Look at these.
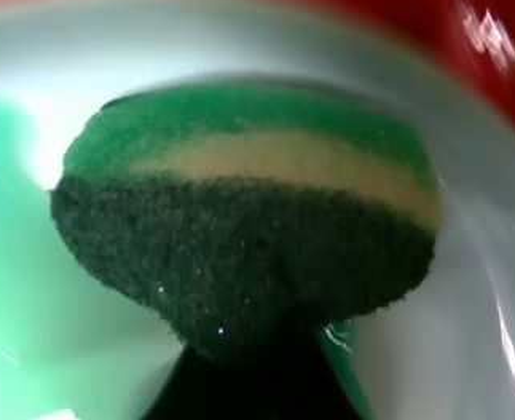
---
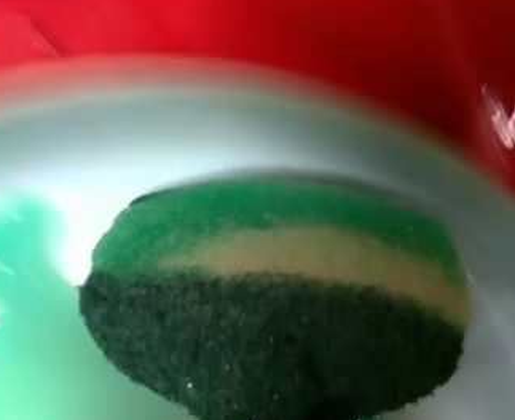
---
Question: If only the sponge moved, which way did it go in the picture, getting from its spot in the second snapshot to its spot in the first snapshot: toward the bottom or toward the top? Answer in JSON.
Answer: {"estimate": "toward the top"}

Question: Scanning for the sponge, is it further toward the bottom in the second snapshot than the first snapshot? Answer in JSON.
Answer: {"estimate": "yes"}

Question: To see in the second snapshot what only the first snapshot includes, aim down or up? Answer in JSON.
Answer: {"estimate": "down"}

